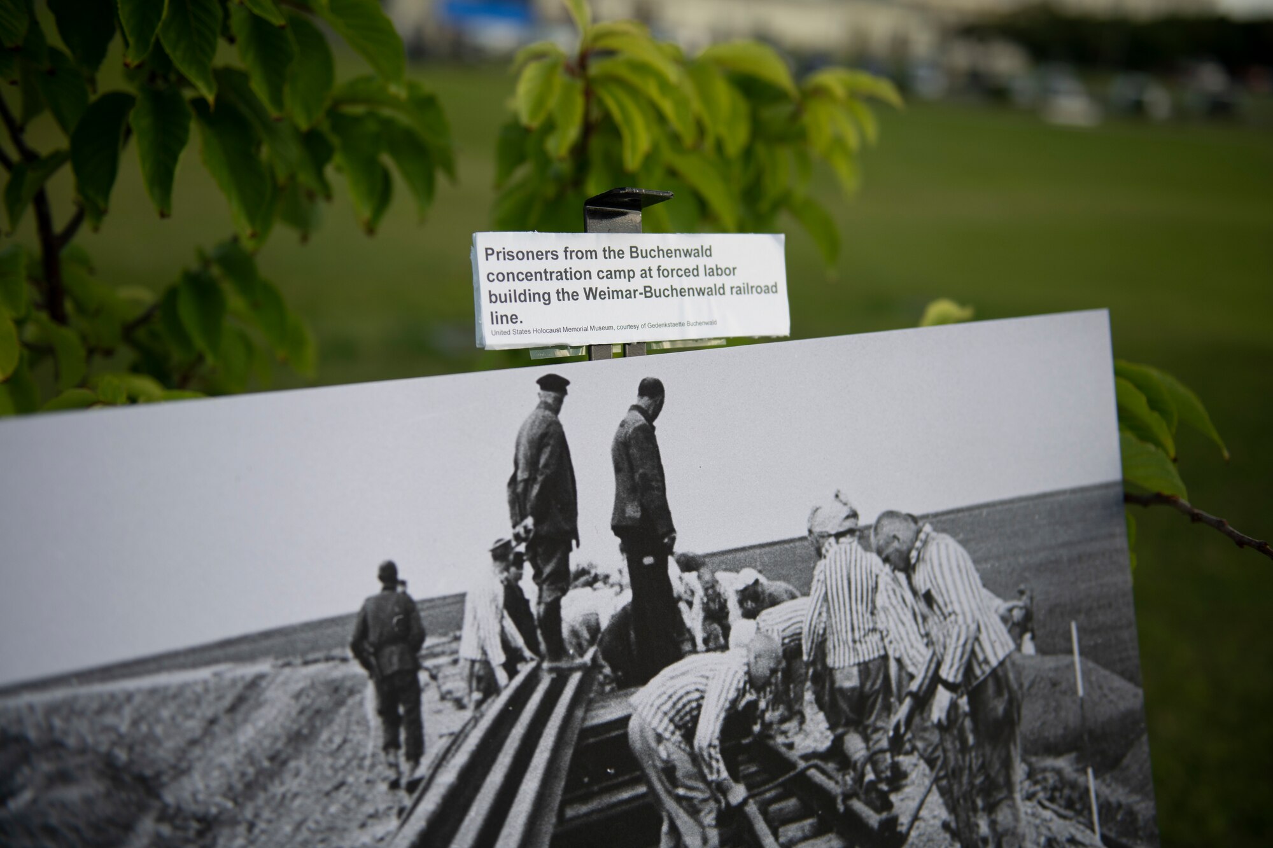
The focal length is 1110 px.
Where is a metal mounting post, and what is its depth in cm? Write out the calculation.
Pixel: (618, 222)
Edge pixels: (608, 358), (621, 189)
Size in the image = √((621 - 608)² + (358 - 189)²) = 169 px
Real size ≈ 9.0 cm
Depth = focal length · real size / size in the image = 1110 · 9.0 / 169 = 59.1 cm
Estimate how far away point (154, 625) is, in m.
0.442
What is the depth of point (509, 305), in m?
0.548
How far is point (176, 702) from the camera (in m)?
0.439
